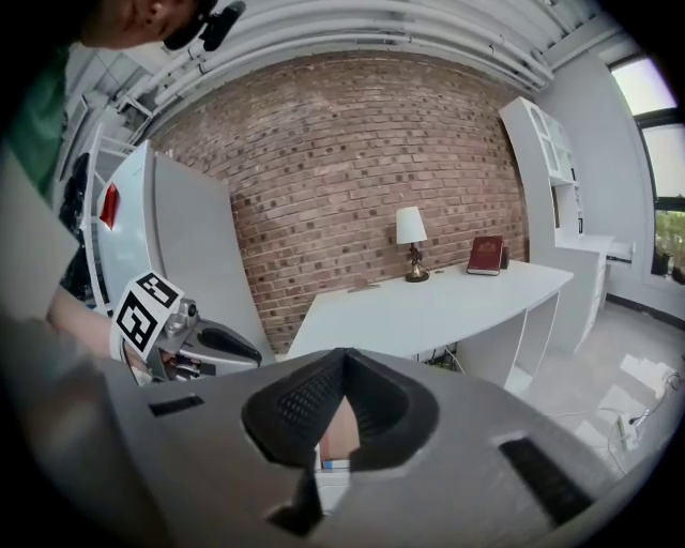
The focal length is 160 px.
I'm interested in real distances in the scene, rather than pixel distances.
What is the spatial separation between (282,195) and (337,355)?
0.954m

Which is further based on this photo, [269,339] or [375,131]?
[269,339]

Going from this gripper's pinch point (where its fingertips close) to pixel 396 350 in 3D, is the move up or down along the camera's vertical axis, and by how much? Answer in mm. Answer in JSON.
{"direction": "down", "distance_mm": 148}

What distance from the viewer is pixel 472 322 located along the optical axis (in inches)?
14.72

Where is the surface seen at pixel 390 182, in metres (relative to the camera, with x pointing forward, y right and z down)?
(0.842, 0.250, -0.498)

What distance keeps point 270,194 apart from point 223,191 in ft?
0.869

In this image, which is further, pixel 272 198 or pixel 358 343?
pixel 272 198

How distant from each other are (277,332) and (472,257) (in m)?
1.232

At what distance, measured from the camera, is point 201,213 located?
53.1 centimetres

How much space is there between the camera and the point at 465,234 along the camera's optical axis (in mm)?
906

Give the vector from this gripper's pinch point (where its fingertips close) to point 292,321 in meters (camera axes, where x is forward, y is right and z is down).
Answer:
(0.864, -0.335, 0.279)

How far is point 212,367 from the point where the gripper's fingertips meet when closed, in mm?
175

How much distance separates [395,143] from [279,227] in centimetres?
84.7

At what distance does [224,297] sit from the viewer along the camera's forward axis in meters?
0.617

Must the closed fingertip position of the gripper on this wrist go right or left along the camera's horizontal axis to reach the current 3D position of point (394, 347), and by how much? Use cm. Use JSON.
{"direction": "right", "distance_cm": 12.9}

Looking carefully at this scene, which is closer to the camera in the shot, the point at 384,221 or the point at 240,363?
the point at 240,363

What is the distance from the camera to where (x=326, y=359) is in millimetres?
92

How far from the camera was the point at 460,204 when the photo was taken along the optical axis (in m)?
0.871

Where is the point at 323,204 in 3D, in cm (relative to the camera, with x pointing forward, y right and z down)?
(85.7, -12.6, -35.9)

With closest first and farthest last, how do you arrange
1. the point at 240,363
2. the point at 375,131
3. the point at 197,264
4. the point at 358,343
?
1. the point at 240,363
2. the point at 358,343
3. the point at 197,264
4. the point at 375,131

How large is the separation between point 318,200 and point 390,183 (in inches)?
16.54

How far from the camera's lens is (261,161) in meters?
0.794

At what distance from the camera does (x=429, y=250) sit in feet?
3.015

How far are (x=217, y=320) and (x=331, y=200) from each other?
80.1cm

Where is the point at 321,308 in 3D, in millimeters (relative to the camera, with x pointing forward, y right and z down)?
(728, -115, 182)

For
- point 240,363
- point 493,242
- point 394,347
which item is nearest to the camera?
point 240,363

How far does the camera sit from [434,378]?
0.203 ft
